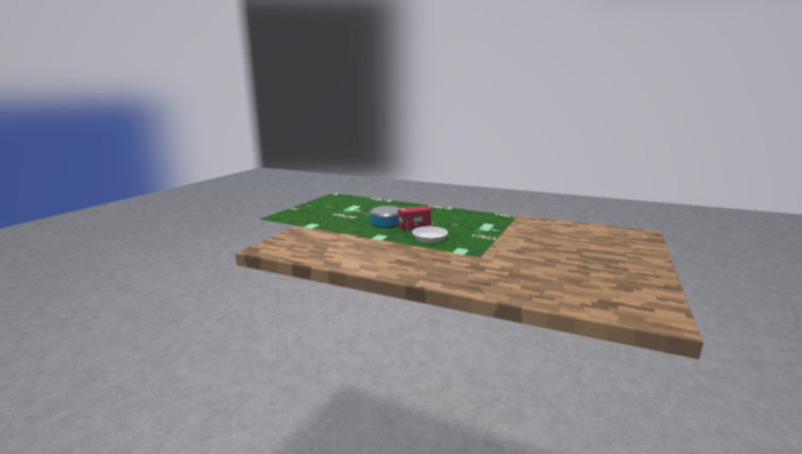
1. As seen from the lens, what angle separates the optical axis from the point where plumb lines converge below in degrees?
72
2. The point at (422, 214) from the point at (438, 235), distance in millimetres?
73
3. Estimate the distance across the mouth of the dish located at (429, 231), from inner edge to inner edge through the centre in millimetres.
74
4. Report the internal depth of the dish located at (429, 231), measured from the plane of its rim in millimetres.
12
